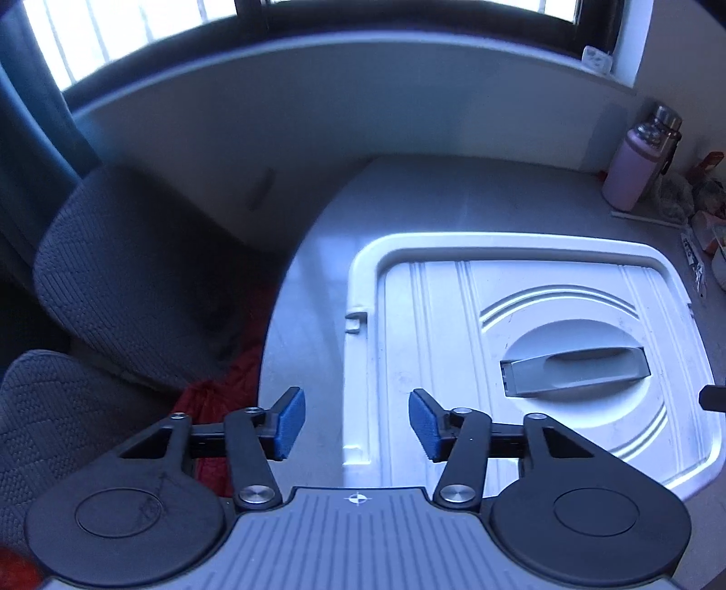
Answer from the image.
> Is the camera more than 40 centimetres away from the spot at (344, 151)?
yes
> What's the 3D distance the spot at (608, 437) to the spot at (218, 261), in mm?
About 843 millimetres.
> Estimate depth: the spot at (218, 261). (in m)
The camera is 0.801 metres from the spot at (218, 261).
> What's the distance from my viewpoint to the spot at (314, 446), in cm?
That's 36.8 centimetres.
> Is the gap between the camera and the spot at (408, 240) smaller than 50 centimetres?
yes
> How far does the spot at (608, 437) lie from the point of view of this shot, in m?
I'd estimate 0.167 metres.
